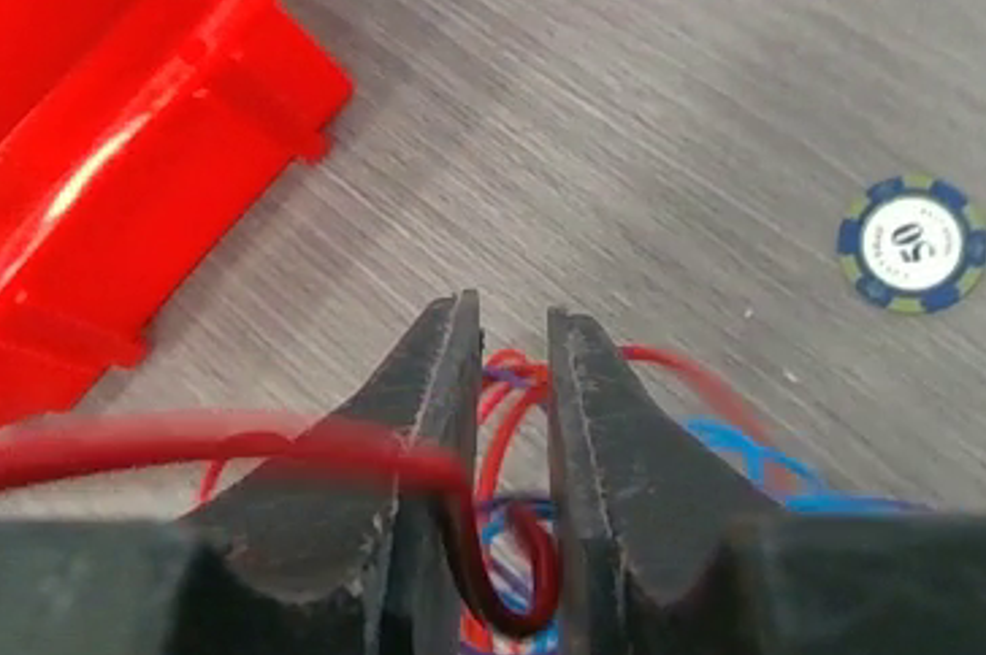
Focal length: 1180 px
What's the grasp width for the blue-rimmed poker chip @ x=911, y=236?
4.1 centimetres

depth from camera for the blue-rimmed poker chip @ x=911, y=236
32.8 centimetres

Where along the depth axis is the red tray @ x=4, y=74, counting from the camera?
41.3 centimetres

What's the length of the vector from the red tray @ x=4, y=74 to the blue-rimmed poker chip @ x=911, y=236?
31.0 centimetres

